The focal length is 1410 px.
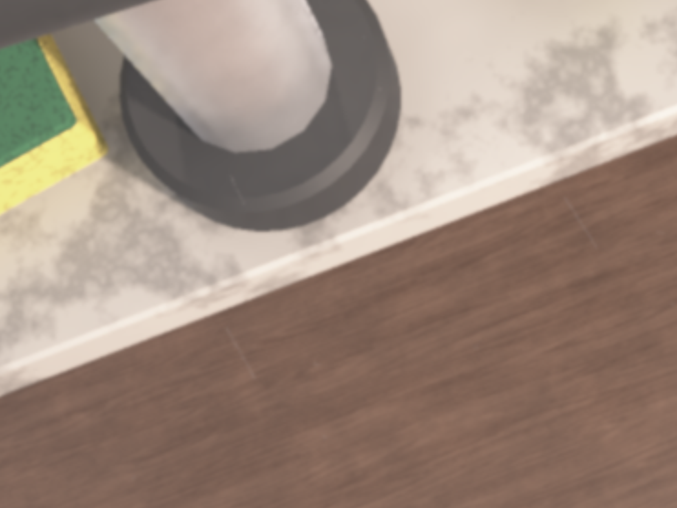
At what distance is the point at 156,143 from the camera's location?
1.616 ft

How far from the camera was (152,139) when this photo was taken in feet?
1.618

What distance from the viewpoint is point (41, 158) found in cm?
50.9

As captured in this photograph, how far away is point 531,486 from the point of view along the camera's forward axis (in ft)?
4.563

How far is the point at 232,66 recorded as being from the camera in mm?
417

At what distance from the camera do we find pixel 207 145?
0.489 m
